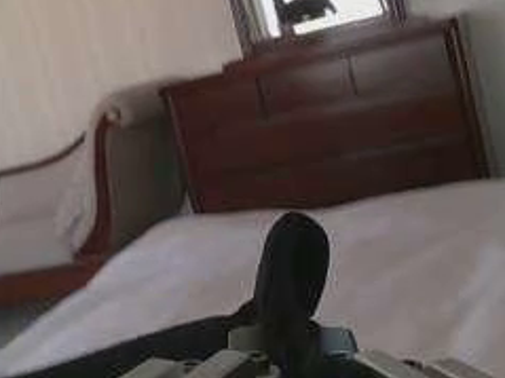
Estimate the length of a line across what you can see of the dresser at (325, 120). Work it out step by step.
Real size: about 113.8 cm
Edges: (179, 148), (474, 93)
Apparent size = sqrt((474 - 179)^2 + (148 - 93)^2) = 300 px
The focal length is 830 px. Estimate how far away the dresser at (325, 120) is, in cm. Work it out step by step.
Depth = focal length * real size / apparent size = 830 * 113.8 / 300 = 314.8 cm
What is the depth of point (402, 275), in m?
1.026
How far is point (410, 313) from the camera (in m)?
0.894
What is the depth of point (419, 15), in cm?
335.2
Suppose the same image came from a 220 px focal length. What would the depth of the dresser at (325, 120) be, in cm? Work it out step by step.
Depth = focal length * real size / apparent size = 220 * 113.8 / 300 = 83.5 cm
